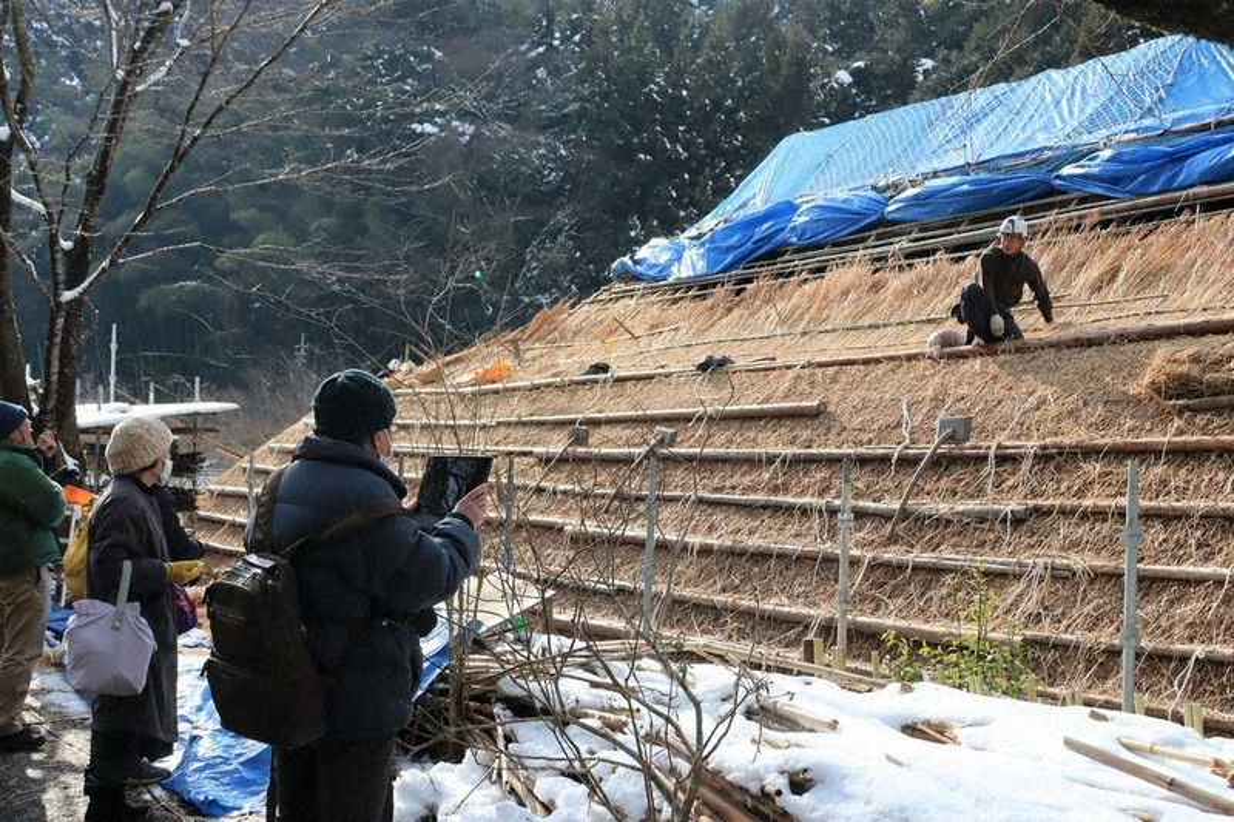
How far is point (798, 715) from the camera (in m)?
3.602
